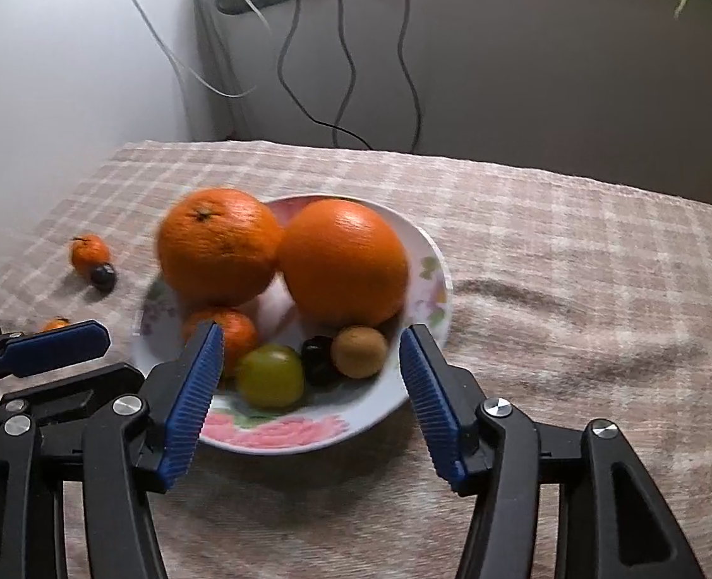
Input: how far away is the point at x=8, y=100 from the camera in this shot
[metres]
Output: Roughly 0.284 metres from the viewpoint.
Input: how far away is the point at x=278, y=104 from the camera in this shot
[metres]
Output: Around 0.626 metres.
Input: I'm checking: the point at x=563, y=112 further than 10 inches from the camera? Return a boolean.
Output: True
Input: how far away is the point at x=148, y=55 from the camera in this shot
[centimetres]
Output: I'd estimate 46.9 centimetres.
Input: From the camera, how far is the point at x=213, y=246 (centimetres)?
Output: That's 18.6 centimetres.
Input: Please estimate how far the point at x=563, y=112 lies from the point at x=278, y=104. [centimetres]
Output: Somewhere around 48.4 centimetres.
